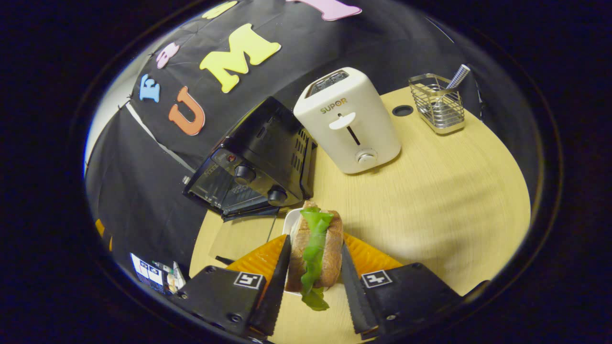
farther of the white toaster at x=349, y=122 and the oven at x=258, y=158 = the oven
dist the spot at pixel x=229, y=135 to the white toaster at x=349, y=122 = 6.0 inches
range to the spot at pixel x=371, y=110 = 6.2 inches
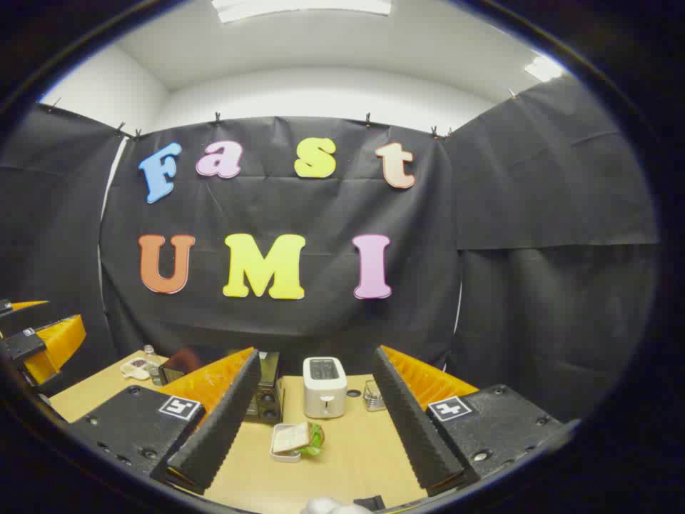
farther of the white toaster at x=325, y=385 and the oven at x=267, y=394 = the white toaster
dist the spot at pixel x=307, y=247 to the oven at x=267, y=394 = 26.5 inches
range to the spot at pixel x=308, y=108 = 39.7 inches
